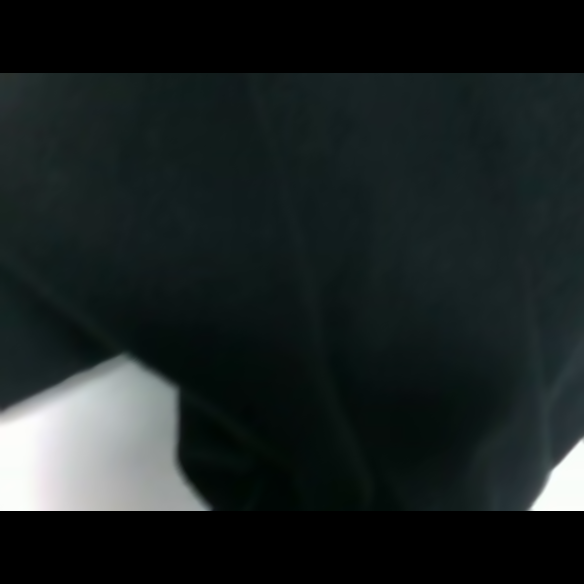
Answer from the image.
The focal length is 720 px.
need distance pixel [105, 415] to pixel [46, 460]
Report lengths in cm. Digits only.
1.5
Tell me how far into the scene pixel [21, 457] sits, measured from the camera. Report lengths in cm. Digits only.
14.9
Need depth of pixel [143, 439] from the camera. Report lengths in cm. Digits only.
15.9
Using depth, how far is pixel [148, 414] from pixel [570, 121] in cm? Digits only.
11.3
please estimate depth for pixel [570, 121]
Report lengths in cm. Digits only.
16.1
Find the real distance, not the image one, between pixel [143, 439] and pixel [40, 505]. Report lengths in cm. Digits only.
2.5
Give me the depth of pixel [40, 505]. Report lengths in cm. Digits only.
15.5
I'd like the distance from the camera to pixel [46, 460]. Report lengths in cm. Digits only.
15.2
